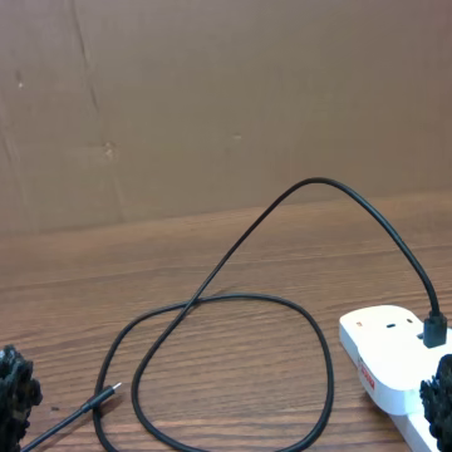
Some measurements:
Query: Say whether the arm needs to shift left or right to align with the white adapter. Reply in plain English.
Result: I'm going with right.
Query: What distance separates the white adapter from the camera in cm? Reply in plain English.
Result: 25.8 cm.
